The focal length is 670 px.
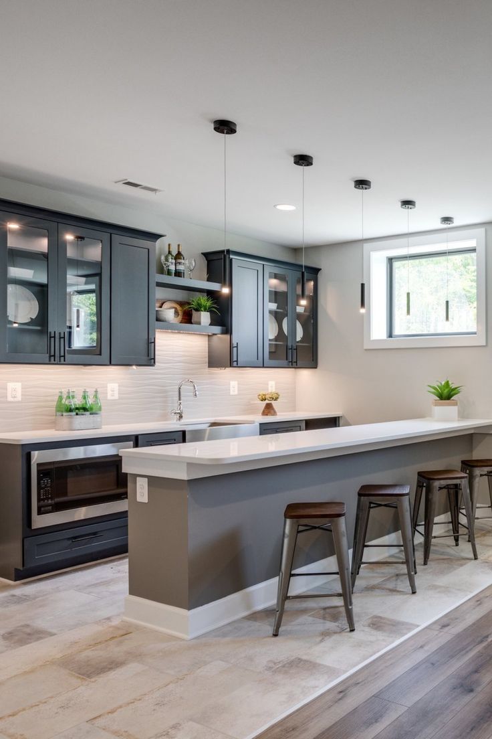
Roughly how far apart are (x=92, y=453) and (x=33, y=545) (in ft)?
2.23

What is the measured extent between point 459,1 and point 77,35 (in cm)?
146

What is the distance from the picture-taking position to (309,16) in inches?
98.1

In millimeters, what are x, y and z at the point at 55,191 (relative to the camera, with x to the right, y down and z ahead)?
(-1397, -1308, 4906)

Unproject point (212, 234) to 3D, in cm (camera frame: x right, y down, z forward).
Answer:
(-31, -126, 623)

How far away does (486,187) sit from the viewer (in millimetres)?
4824

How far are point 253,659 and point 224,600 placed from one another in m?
0.49

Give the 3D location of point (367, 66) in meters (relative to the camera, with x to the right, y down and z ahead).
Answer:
(0.53, -1.31, 2.89)

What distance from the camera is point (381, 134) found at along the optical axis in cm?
372

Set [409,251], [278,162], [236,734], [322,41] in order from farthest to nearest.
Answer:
[409,251] → [278,162] → [322,41] → [236,734]

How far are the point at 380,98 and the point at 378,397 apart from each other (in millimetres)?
3798

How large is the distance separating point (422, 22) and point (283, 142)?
1387 mm

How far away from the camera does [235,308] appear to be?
6.02m

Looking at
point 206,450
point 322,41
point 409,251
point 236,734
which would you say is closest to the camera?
point 236,734

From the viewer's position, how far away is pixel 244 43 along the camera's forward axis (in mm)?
2695

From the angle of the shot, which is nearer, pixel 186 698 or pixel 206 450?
pixel 186 698

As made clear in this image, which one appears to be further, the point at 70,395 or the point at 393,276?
the point at 393,276

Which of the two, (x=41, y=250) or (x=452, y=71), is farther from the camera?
(x=41, y=250)

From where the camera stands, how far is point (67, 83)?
3.07 meters

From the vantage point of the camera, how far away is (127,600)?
3.41 meters

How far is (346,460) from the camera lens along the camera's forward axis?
14.1 ft

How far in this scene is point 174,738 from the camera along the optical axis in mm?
2242

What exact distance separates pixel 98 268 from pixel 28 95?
5.72ft
